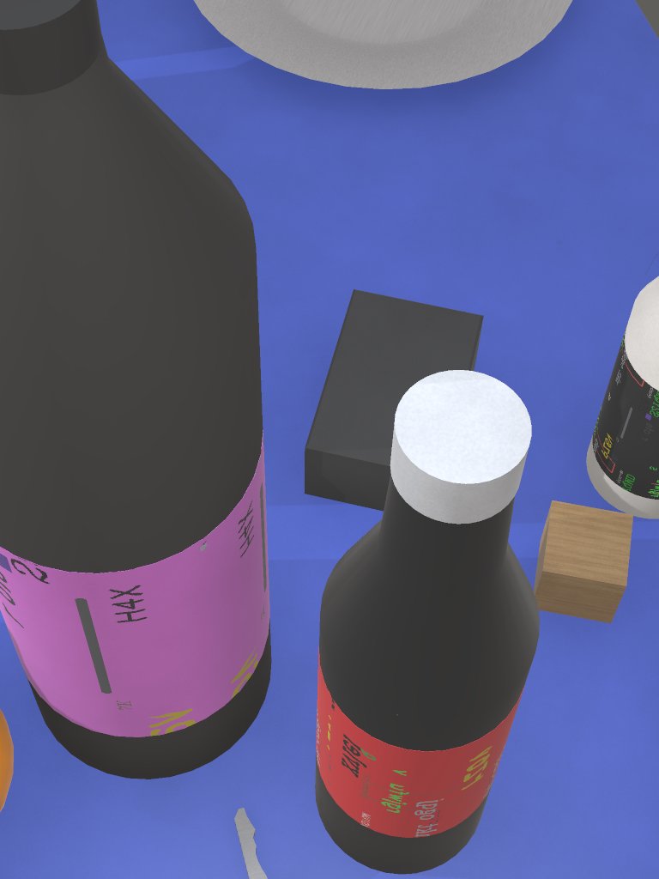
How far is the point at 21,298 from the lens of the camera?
0.30 meters

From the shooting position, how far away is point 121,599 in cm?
38.7

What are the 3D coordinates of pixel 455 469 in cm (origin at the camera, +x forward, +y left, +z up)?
(30.3, -2.7, -0.7)

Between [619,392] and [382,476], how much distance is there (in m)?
0.10

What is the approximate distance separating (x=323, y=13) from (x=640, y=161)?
180 mm

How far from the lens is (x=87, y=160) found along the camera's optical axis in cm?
28.6

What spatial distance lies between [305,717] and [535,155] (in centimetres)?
30.3

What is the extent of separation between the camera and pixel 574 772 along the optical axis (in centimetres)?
50.7

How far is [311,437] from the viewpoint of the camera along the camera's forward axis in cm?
54.1

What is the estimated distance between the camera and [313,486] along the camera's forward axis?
56.1 cm

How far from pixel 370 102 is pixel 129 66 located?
121 millimetres

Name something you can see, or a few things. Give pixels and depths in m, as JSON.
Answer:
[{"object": "block", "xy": [583, 561], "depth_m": 0.519}]

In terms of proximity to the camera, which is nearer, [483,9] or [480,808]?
[480,808]

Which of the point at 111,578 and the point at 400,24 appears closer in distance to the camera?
the point at 111,578

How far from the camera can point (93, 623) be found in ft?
1.31

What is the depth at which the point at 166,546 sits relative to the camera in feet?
1.22

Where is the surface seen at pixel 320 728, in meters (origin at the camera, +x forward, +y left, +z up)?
(0.435, 0.003, -0.089)
